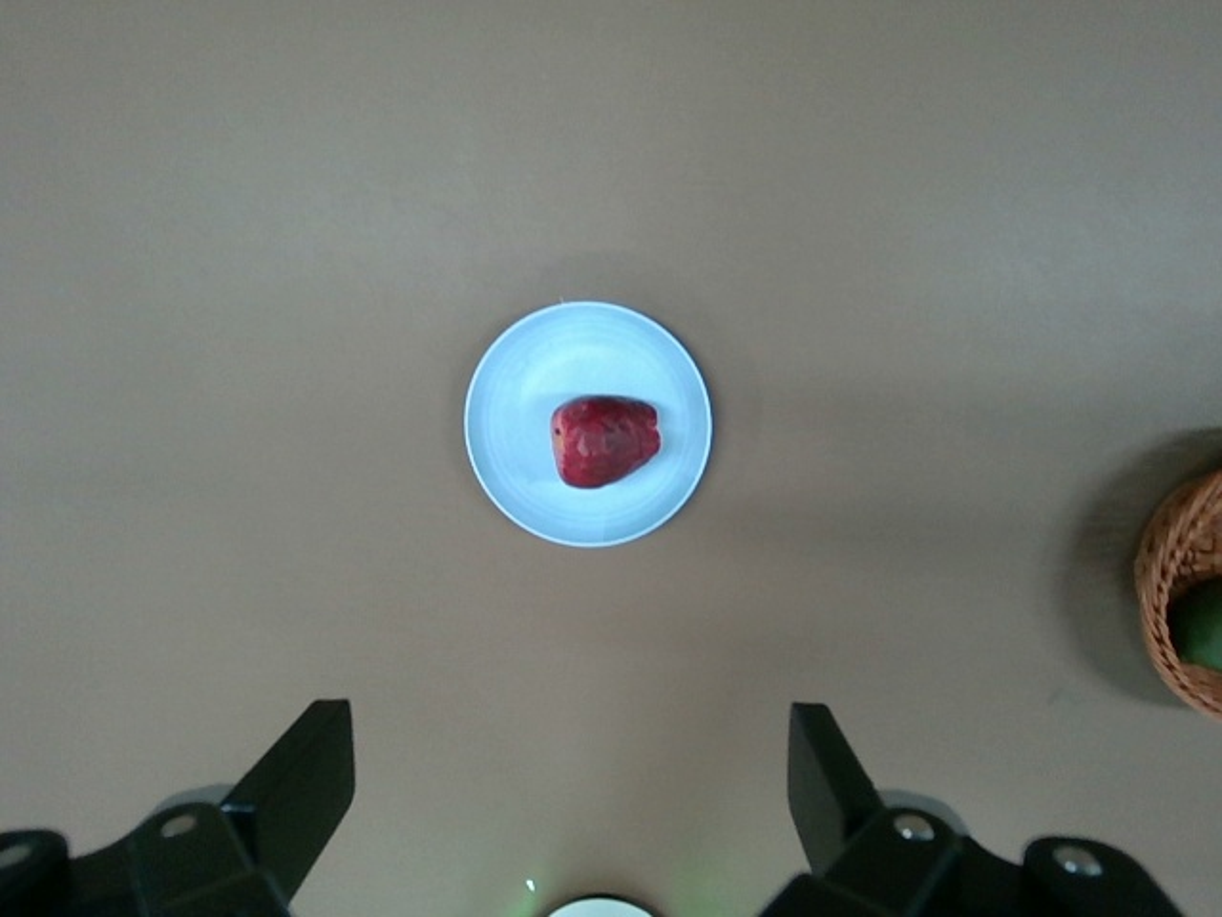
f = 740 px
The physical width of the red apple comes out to 0.083 metres.
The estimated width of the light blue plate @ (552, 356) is 0.199 metres.
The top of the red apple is 0.077 metres above the work surface.
